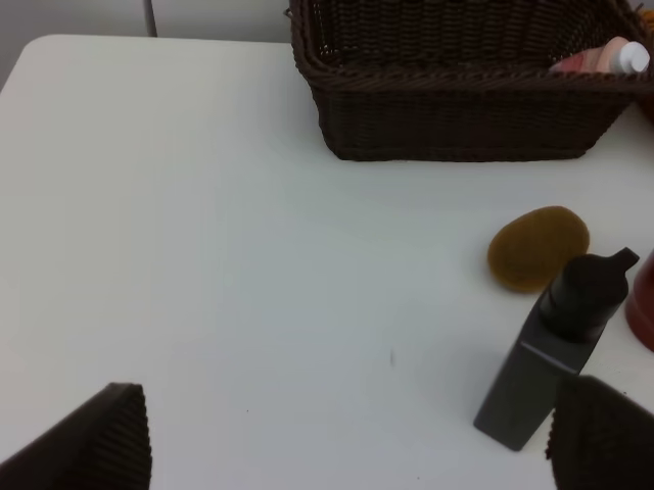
To grasp the dark basket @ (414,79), the jaws have to slide right.
From the viewpoint of this photo, the dark basket is 20 in away.
